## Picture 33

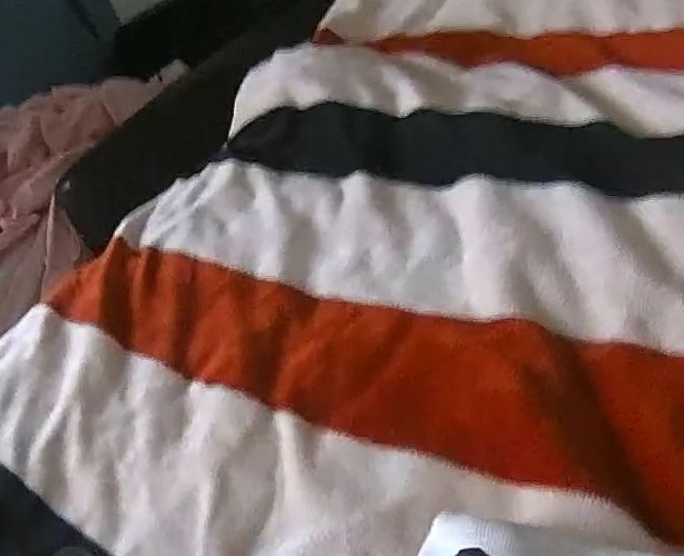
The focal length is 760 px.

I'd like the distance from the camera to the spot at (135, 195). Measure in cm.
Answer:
109.0 centimeters
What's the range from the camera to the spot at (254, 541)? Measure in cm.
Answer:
31.8 centimeters
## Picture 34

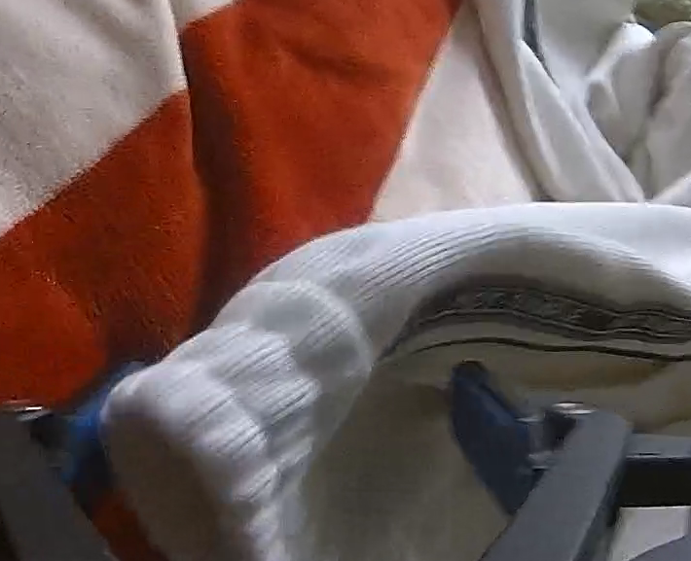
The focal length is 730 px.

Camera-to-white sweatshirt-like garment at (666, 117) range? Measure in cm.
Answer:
41.8 centimeters
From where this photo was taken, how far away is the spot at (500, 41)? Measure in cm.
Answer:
36.7 centimeters
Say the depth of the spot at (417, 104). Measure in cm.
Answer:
30.7 centimeters
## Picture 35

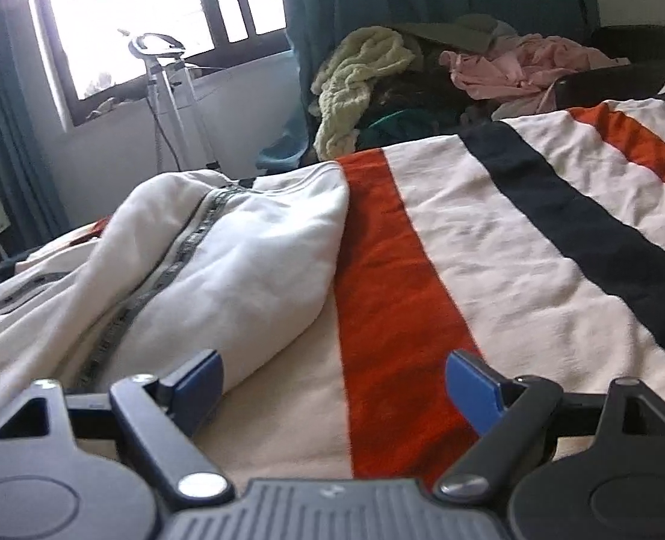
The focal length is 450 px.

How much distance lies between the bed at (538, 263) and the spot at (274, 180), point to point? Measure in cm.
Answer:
44.0 centimeters
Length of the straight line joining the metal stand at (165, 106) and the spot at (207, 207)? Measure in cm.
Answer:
127.0 centimeters
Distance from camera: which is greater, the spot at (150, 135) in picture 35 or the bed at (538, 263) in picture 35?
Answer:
the spot at (150, 135) in picture 35
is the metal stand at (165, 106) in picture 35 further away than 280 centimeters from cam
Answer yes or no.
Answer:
no
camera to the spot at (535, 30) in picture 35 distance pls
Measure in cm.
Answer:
157.4 centimeters
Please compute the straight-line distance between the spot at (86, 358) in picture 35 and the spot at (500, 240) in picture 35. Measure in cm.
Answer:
36.8 centimeters
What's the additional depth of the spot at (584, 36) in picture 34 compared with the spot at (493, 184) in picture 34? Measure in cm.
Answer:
14.2 centimeters
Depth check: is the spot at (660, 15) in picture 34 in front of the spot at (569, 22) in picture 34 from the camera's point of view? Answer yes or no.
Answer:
no
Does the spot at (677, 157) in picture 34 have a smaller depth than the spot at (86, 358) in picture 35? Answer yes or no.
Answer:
no
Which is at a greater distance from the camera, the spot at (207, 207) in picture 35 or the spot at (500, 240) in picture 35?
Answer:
the spot at (207, 207) in picture 35
